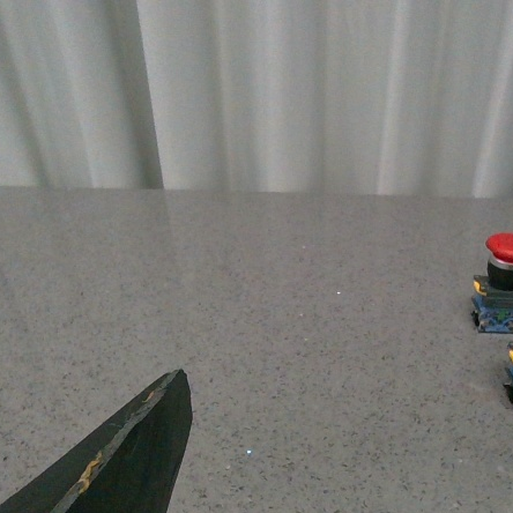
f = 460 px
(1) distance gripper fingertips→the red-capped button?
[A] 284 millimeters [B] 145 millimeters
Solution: A
